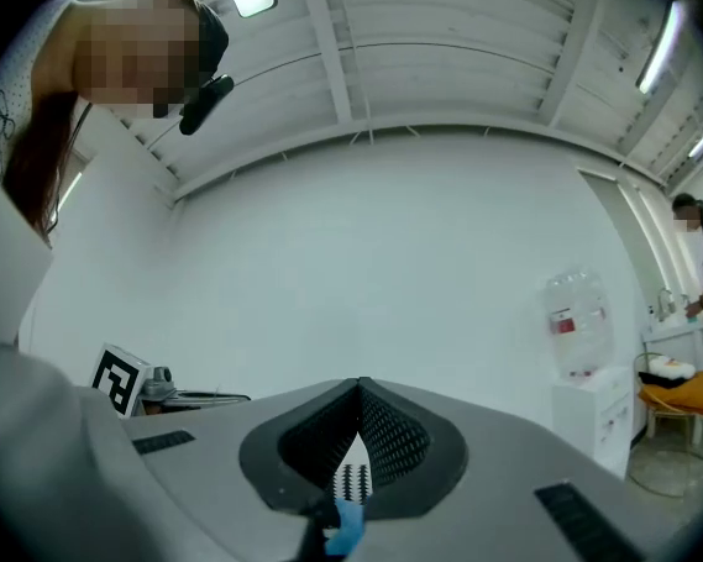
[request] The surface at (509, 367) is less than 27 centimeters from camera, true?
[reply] nope
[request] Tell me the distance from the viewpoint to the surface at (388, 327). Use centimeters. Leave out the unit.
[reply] 79.1
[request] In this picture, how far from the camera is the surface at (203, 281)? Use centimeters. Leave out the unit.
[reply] 111.9
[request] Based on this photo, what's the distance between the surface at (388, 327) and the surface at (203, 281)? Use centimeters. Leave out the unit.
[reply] 125.7
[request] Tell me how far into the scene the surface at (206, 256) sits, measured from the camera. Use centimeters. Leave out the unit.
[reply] 119.8
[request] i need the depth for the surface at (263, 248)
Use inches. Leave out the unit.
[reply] 43.1
